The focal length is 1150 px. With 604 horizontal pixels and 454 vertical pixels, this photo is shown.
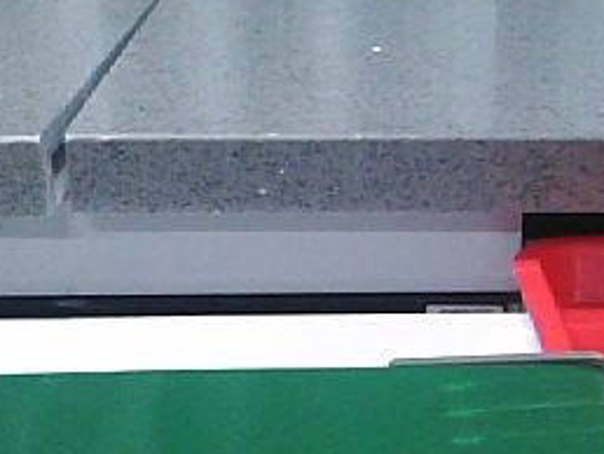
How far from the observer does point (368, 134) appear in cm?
52.9

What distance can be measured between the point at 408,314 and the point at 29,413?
0.808ft

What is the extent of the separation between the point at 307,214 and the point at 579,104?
0.148 metres

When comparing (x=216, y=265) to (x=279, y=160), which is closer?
(x=279, y=160)

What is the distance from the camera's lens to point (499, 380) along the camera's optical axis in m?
0.376

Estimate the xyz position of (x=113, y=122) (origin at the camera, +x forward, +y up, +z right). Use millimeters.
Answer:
(550, 49, -88)

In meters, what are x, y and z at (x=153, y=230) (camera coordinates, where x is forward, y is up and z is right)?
(0.557, -0.002, -0.071)

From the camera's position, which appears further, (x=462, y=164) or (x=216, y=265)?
(x=216, y=265)

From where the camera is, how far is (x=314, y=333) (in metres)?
0.554

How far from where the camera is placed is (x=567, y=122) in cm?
54.2

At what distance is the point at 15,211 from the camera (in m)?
0.544

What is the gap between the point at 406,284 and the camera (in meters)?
0.572

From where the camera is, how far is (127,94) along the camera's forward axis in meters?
0.591

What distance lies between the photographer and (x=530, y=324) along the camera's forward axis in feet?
1.816

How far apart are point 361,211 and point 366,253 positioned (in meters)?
0.029

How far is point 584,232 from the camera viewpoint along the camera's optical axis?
1.821 feet

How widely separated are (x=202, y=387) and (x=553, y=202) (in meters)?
0.227

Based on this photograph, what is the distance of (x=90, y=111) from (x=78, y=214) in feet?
0.174

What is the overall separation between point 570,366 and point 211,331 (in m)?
0.222

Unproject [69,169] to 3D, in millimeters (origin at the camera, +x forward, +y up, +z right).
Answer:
(536, 26, -106)
